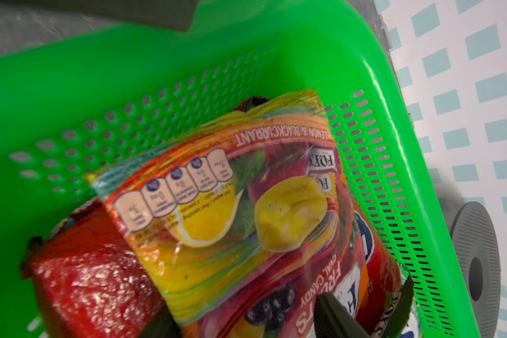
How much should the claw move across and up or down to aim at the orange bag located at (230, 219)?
9 mm to the left; 37 mm up

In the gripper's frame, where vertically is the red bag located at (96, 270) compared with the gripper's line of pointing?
12 mm up

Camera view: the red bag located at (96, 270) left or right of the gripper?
left

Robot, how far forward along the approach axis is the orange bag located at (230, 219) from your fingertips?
about 13 mm

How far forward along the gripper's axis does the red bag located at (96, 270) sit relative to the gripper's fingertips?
about 11 mm

